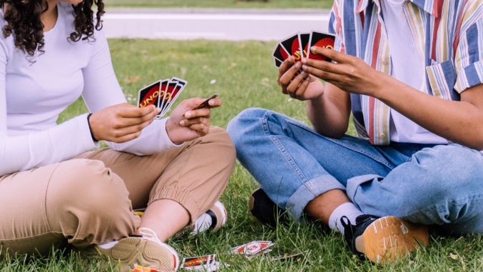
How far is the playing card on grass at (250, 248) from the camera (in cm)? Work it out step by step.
Opposite edges: (233, 253), (272, 242)
Physical span ≈ 15.8 cm
Span in pixels = √((272 - 233)² + (253 - 242)²) = 41 px
Focal length ≈ 660 px
Depth = focal length × physical span / span in pixels = 660 × 15.8 / 41 = 254.3 cm
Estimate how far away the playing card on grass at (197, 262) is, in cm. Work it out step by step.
Opposite edges: (182, 263), (219, 263)
Physical span ≈ 13.3 cm
Span in pixels = 219 - 182 = 37 px
Depth = focal length × physical span / span in pixels = 660 × 13.3 / 37 = 237.2 cm
